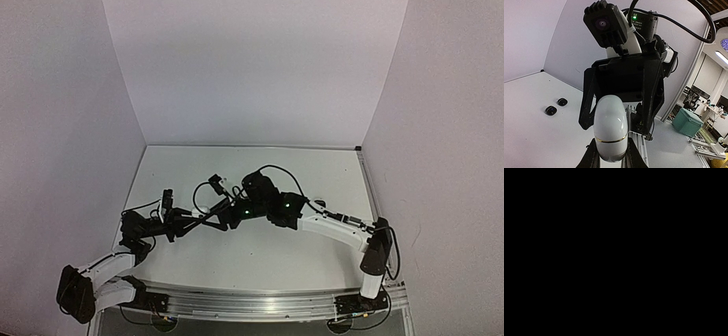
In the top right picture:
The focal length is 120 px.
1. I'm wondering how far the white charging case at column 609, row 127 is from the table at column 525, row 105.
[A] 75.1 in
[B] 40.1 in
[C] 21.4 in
C
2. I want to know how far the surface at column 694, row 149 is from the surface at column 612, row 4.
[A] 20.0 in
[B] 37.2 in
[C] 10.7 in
B
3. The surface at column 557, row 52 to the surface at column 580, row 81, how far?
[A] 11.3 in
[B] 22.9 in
A
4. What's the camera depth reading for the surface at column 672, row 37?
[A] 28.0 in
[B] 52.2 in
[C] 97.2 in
A
